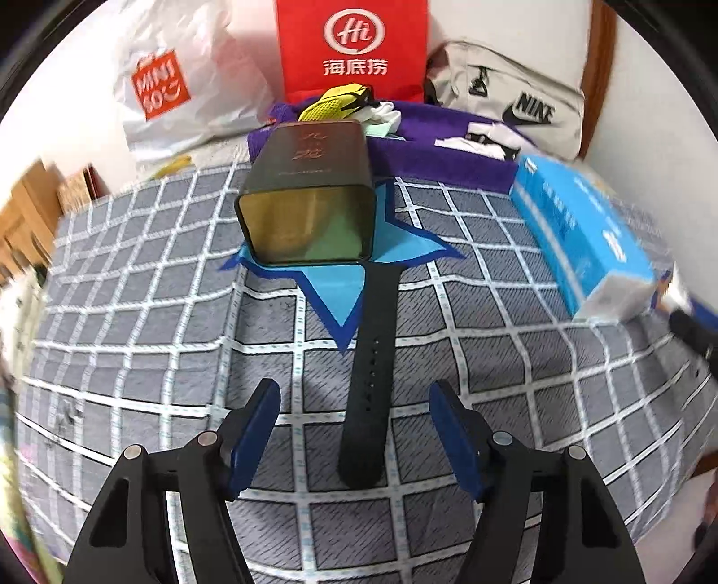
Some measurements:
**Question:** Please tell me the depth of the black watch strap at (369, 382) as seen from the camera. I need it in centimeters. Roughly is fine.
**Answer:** 13cm.

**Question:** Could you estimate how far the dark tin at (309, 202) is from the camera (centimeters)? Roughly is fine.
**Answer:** 14cm.

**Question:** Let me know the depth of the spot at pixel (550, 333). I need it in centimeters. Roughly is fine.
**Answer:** 15cm.

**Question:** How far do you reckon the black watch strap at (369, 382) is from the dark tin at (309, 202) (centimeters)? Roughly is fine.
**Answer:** 10cm.

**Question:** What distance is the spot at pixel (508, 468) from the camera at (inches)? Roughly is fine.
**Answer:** 2in.

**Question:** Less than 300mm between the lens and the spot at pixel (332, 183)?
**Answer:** Yes.

